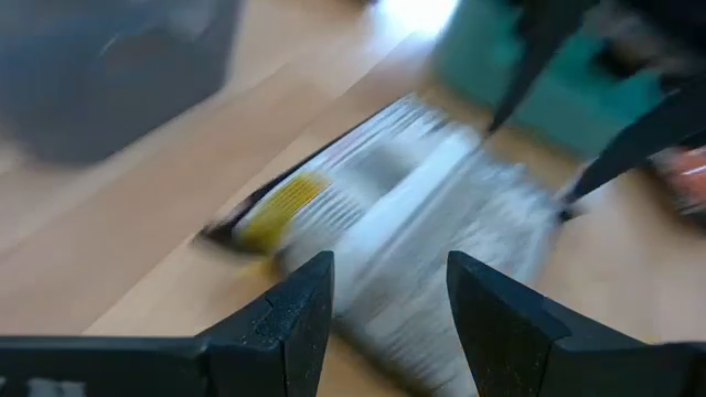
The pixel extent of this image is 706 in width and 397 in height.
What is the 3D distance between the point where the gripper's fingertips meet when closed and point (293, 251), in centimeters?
4.2

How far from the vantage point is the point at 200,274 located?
0.174 m

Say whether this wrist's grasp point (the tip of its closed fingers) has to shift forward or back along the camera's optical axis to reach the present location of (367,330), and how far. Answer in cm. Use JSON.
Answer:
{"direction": "forward", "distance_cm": 2.0}

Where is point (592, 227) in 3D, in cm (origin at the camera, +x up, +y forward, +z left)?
(-2.1, 28.7, -19.2)

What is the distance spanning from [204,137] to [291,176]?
0.092 m

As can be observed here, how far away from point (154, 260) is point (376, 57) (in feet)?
0.766

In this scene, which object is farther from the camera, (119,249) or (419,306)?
(119,249)

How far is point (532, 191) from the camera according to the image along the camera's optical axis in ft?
0.596

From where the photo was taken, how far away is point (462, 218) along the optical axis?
159mm

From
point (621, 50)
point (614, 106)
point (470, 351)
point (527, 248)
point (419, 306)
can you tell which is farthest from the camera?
point (614, 106)

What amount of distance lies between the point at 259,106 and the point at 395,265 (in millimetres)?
157

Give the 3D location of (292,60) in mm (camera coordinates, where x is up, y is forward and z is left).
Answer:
(108, 271, 48)

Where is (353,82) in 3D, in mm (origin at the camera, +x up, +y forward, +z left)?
(94, 280, 2)

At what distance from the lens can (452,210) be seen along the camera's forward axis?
0.160 meters

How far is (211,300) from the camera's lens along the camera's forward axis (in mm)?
170

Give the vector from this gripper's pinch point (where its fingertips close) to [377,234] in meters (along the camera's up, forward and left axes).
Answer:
(0.007, 0.030, 0.002)

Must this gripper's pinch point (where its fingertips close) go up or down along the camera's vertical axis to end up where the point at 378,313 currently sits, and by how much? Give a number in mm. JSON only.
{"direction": "down", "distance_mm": 21}

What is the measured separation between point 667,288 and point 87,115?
1.354 ft

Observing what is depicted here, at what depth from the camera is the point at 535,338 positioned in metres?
0.061

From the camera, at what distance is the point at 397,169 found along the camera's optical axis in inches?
6.54

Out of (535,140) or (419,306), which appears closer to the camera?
(419,306)

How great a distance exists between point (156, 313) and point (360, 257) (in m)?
0.100

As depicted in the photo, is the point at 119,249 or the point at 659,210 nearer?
the point at 119,249

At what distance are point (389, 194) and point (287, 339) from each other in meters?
0.101

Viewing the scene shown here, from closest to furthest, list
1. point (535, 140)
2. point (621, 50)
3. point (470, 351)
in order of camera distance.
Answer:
point (470, 351)
point (621, 50)
point (535, 140)

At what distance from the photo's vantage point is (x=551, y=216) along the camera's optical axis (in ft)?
0.572

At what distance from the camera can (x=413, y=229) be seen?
0.147 meters
